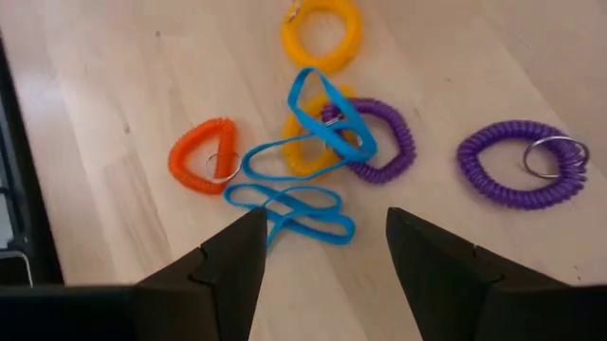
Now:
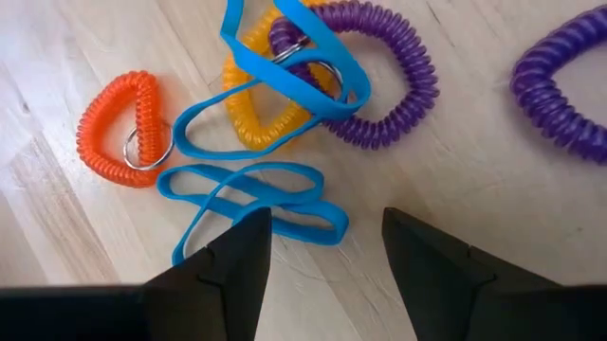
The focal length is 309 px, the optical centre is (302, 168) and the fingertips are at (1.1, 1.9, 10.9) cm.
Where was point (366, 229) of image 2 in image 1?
[366, 236]
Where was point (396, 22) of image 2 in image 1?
[395, 113]
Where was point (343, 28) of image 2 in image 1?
[363, 112]
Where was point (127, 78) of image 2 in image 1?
[216, 121]
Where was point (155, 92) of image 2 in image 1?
[232, 132]
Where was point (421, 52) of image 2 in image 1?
[407, 131]
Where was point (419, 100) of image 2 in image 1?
[405, 159]
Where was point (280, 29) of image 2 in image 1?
[328, 108]
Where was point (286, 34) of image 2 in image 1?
[332, 111]
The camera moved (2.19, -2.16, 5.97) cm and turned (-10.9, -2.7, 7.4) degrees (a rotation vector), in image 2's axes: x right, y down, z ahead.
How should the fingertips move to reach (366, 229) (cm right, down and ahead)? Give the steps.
Match in image 1: (366, 236)
Lens distortion: small
With the camera's turn undone = (366, 236) rotated by (10.9, 2.7, -7.4) degrees = (384, 167)
Disparity in y = 167 - 229 = -62 px
Pixels from centre = 167 - 168 = -1 px
Depth = (focal length × move down - pixels from centre × move ahead) / disparity = (309 × (-2.16) - (-1) × 5.97) / (-62) = (-667.44 - (-5.97)) / (-62) = -661.47 / (-62) = 10.7 cm
Right of the camera = (x - centre x) × depth / focal length = (366 - 302) × 10.7 / 309 = 2.2 cm
Down from the camera = (y - centre y) × depth / focal length = (229 - 168) × 10.7 / 309 = 2.1 cm
From the fingertips = (right, down, depth) - fingertips = (2.2, 2.1, 10.7) - (1.1, 1.9, 10.9) = (1.1, 0.2, -0.2) cm
Between the fingers? yes
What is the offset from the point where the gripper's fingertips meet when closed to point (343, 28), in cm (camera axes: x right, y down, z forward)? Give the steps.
Match in image 1: (363, 112)
Lens distortion: small
With the camera's turn undone = (363, 112) rotated by (10.9, 2.7, -7.4) degrees = (370, 38)
Disparity in x = 370 - 343 = 27 px
Pixels from centre = 370 - 302 = 68 px
Depth = (focal length × move right - pixels from centre × move ahead) / disparity = (309 × 2.19 - 68 × 5.97) / 27 = (676.71 - 405.96) / 27 = 270.75 / 27 = 10.0 cm
Right of the camera = (x - centre x) × depth / focal length = (343 - 302) × 10.0 / 309 = 1.3 cm
Down from the camera = (y - centre y) × depth / focal length = (28 - 168) × 10.0 / 309 = -4.5 cm
From the fingertips = (right, down, depth) - fingertips = (1.3, -4.5, 10.0) - (1.1, 1.9, 10.9) = (0.2, -6.4, -0.9) cm
Between the fingers? no
